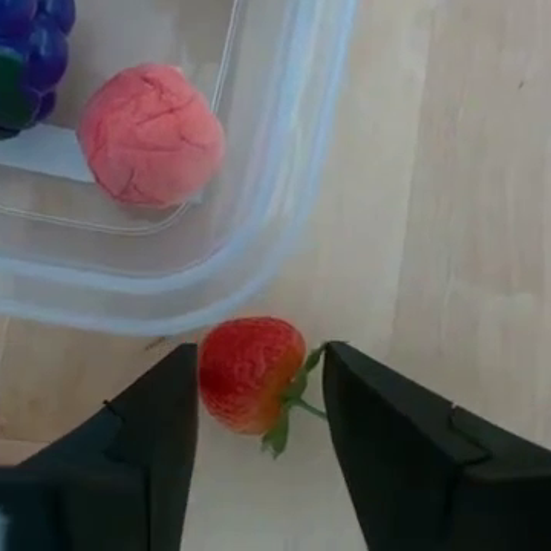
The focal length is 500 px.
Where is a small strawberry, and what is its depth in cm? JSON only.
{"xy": [248, 375], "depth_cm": 11.0}
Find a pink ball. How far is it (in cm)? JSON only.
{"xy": [149, 135], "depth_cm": 9.9}
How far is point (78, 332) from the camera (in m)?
0.12
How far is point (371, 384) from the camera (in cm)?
8.1
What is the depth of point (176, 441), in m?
0.08
